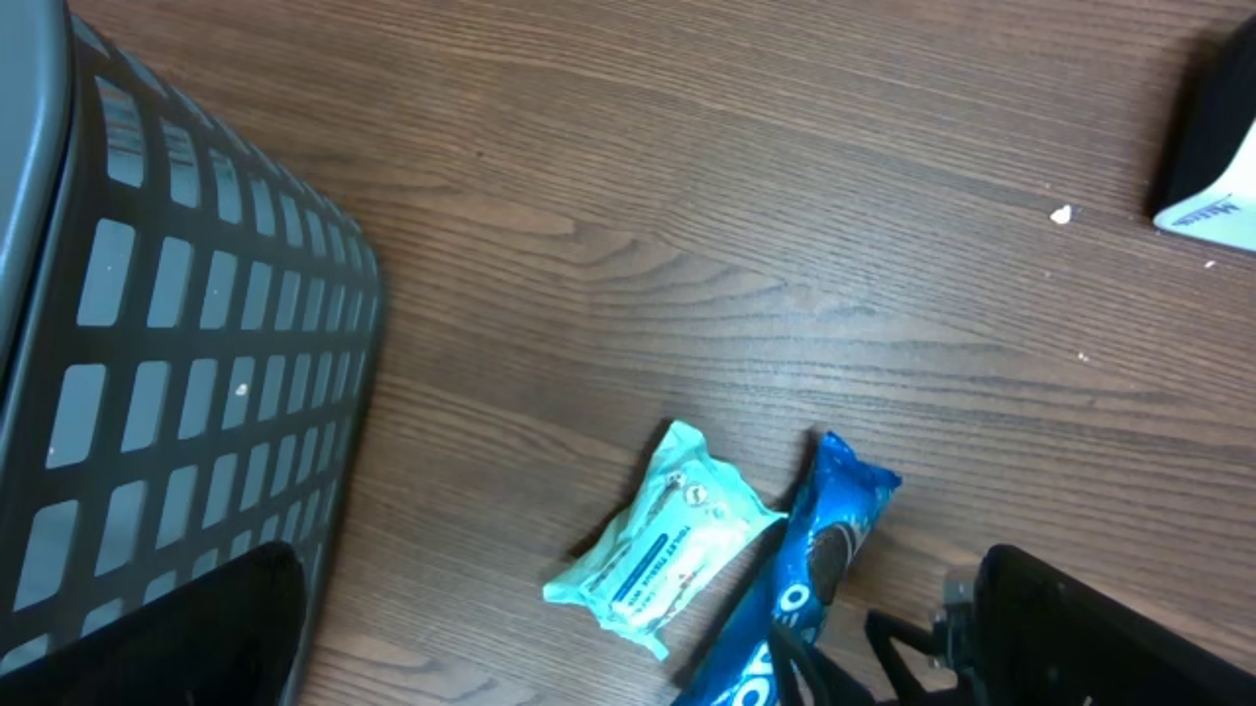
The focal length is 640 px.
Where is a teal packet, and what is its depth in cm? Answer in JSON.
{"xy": [695, 516], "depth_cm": 35.6}
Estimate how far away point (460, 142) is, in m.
0.393
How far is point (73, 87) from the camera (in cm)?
14.4
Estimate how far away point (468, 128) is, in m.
0.392
